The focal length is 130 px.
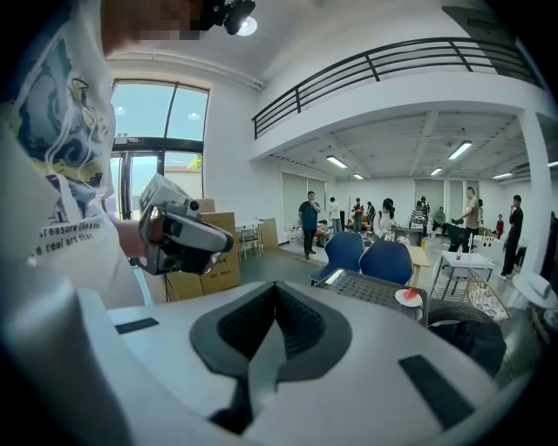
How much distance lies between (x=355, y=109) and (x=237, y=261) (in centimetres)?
273.3

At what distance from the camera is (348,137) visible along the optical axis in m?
2.43

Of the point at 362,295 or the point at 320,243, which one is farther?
the point at 320,243

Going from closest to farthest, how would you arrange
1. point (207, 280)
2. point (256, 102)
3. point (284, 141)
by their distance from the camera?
point (207, 280), point (284, 141), point (256, 102)

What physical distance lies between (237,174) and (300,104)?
2.21 meters

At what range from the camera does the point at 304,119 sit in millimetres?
1994

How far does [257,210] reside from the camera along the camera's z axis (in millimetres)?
3754

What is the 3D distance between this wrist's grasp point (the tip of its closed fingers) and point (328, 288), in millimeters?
778

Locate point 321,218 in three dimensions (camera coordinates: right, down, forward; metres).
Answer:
(2.002, 0.036, 5.938)

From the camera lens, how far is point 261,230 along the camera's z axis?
141.57 inches

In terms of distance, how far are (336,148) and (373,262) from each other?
2791 mm

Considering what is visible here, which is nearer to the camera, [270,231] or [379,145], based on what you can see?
[379,145]

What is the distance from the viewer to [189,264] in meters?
0.18

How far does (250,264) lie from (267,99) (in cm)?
433.1

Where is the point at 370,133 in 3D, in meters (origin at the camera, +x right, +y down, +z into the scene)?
(1.910, -1.726, 2.105)

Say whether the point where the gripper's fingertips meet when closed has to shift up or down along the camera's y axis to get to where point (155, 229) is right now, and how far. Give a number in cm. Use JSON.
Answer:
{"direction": "up", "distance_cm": 3.6}

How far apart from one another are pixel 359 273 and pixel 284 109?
3.26 m

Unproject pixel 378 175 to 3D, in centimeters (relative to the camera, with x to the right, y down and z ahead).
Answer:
(440.2, -183.5, 479.7)

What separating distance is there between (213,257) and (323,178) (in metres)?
6.44

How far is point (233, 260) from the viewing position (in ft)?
5.75

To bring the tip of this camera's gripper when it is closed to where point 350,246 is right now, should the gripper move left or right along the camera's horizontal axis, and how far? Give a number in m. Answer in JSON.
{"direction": "right", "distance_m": 0.752}

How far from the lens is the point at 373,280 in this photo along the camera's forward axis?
0.70 meters

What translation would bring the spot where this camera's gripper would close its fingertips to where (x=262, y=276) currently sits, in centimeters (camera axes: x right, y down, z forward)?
(-25.8, 97.8, 206.0)

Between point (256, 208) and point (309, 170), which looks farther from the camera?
point (309, 170)

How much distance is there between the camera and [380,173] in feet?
15.45

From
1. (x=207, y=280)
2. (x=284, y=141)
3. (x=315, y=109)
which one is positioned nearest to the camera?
(x=207, y=280)

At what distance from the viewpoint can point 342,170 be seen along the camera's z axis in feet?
16.60
